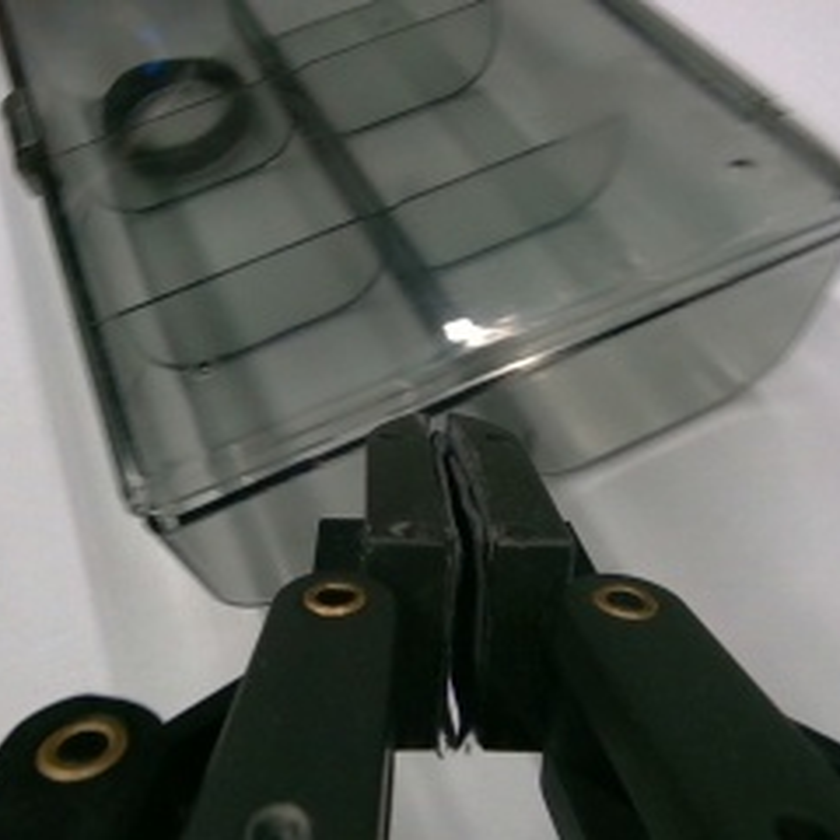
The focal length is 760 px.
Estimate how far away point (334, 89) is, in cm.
20.7
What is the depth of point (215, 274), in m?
0.193
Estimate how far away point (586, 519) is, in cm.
14.6
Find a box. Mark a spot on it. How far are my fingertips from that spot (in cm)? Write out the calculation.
Where the fingertips would meet: pixel (419, 464), depth ~ 11.2 cm
Box: pixel (407, 211), depth ~ 19.7 cm
Ahead = object depth - fingertip depth = 19.7 - 11.2 = 8.5 cm
Right of the fingertips ~ 0.4 cm
Down from the fingertips ~ -6.0 cm
Total distance = sqrt(ahead**2 + right**2 + down**2) = sqrt(8.5**2 + 0.4**2 + (-6.0)**2) = 10.4 cm
